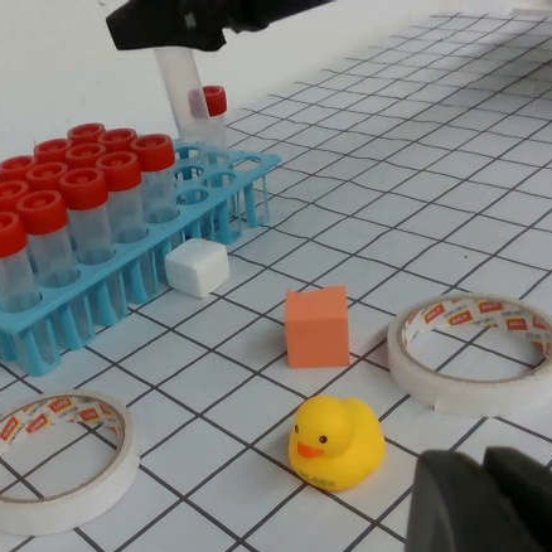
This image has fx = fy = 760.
- If this image were rotated a full 360 degrees, on which side of the white cube at pixel (x=197, y=267) would the yellow duck be, left or right?
a. left
b. right
- b
- Coming at the yellow duck from the side opposite the white cube at pixel (x=197, y=267): is that the left or right in the camera image?
a. left
b. right
- b
- Cropping away the lower part of the picture bit by bit, which of the white cube at pixel (x=197, y=267) or the yellow duck is the last to remain?
a. the white cube
b. the yellow duck
- a
